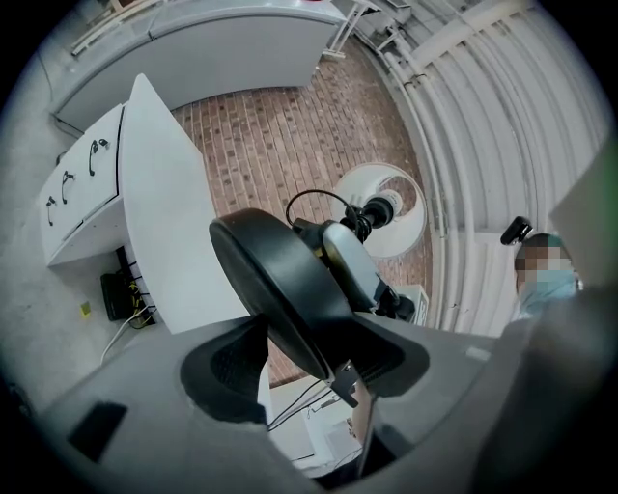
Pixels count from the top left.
farther object (the dark disc at (279, 289) | point (214, 312)) = point (214, 312)
nearest pick (point (372, 275), point (279, 209)) = point (372, 275)
nearest pick (point (326, 248), point (411, 134)) = point (326, 248)
depth diff point (182, 243) - point (360, 265) = 24.2cm
